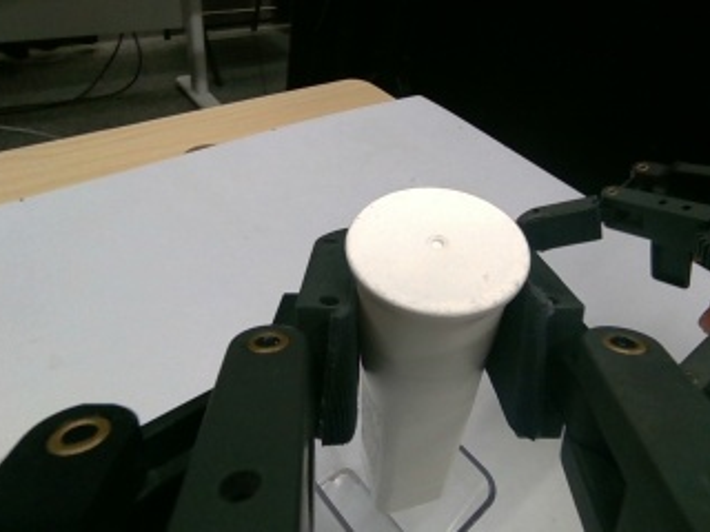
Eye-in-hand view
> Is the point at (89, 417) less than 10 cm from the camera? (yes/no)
Yes
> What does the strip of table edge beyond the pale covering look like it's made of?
It looks like light-coloured wood or a wood-effect laminate.
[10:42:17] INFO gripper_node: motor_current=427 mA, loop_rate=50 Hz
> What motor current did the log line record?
427 mA
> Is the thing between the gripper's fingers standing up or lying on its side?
Standing upright
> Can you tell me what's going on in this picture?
A dark robotic gripper is holding a white tube-shaped object upright over a clear plastic piece on a white-covered table, with part of another robotic arm at the right.
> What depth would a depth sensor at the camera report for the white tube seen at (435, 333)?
Depth: 8.3 cm.
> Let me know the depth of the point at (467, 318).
The depth is 8.0 cm.
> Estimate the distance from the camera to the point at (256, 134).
The depth is 42.6 cm.
